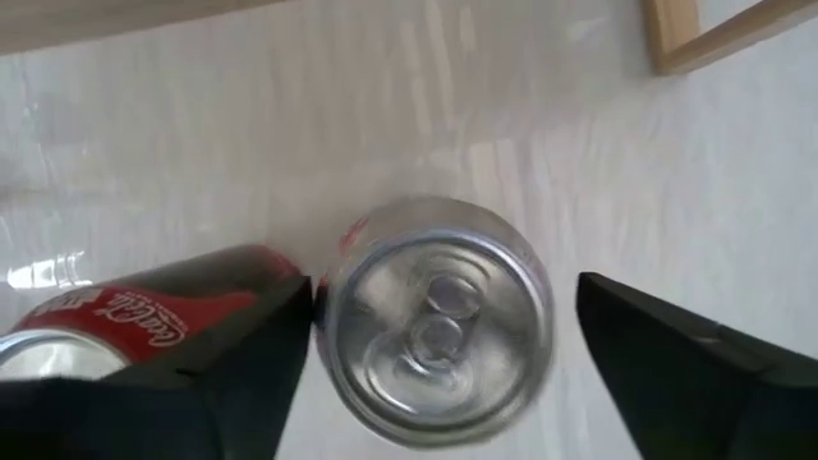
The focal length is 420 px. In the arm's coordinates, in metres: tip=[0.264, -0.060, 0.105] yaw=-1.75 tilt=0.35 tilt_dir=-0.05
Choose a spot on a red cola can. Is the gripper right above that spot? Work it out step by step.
Red cola can: at (88, 325)
Spot straight below the gripper: (446, 298)
Error right in the picture ~ -0.085 m
Error up in the picture ~ -0.005 m
Picture right, in the arm's axes = (cos(yaw), sin(yaw)) = (cos(-1.75), sin(-1.75)) = (-0.178, -0.984)
Picture up, in the arm's axes = (-sin(yaw), cos(yaw)) = (0.984, -0.178)
Move = error right * picture right + error up * picture up = -0.085 * (-0.178, -0.984) + (-0.005) * (0.984, -0.178) = (0.010, 0.085) m
Target = tip + move = (0.264, -0.060) + (0.010, 0.085) = (0.274, 0.025) m
Length of the move = sqrt(0.010**2 + 0.085**2) = 0.086 m
Lined up (within 0.02 m)? 0.086 >= 0.02, so no
